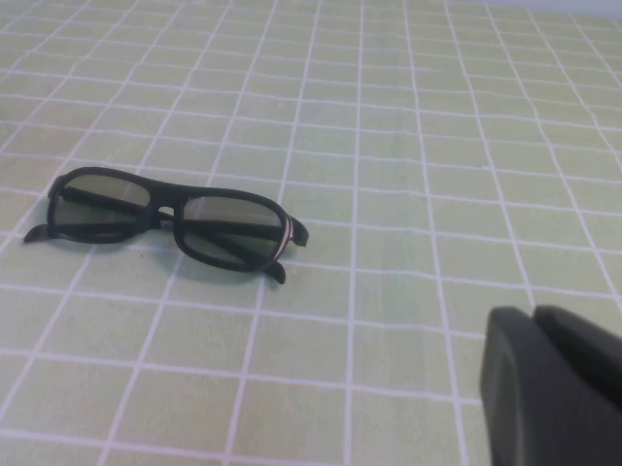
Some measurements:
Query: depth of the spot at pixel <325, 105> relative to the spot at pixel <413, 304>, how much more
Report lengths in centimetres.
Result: 16.8 cm
